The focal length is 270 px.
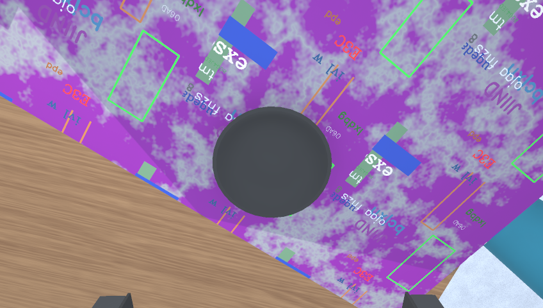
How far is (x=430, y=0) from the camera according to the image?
0.632 ft

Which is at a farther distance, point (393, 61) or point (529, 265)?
point (529, 265)

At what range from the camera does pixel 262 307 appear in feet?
0.952

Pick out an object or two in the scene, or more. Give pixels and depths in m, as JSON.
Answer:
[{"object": "bowl", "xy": [271, 162], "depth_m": 0.230}]

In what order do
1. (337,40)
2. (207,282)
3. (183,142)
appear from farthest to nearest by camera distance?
1. (207,282)
2. (183,142)
3. (337,40)

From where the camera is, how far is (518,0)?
19.2cm

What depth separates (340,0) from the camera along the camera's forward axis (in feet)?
0.633

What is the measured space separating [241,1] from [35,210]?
26.1 cm

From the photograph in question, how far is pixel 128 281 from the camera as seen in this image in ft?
0.920

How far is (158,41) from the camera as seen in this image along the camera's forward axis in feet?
0.667

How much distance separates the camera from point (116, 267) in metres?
0.274

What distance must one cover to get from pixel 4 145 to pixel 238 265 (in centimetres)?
23.0

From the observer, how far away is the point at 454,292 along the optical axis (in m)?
1.190

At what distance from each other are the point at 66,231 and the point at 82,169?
0.071 m

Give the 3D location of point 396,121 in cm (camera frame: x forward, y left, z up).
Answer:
(22.2, -10.1, 2.6)

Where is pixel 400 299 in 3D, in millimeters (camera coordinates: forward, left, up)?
(284, -134, -150)

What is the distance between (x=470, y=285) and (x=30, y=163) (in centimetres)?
152.1

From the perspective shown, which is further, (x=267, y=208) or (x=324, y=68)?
(x=267, y=208)
